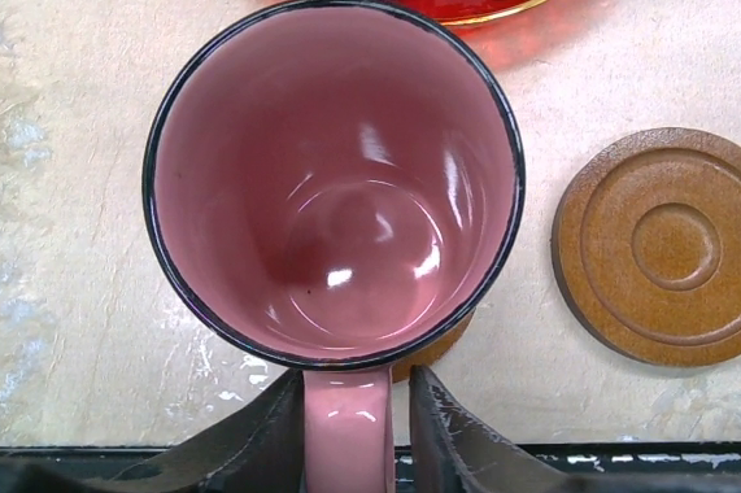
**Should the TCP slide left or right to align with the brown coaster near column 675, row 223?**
Right

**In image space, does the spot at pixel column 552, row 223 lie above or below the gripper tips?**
Above

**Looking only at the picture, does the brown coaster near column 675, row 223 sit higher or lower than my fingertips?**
Higher

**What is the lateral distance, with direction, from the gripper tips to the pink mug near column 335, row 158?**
Left 0.7 cm

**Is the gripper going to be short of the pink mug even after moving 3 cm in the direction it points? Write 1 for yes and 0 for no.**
1

